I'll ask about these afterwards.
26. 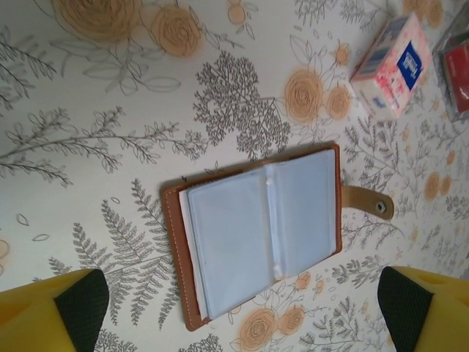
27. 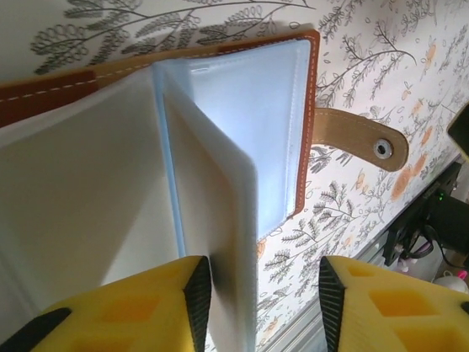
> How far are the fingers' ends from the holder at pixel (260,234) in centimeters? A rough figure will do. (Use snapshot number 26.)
About 11 cm.
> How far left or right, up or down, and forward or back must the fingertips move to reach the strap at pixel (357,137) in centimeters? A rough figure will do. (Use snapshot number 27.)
Travel 5 cm to the right, 1 cm up and 8 cm forward.
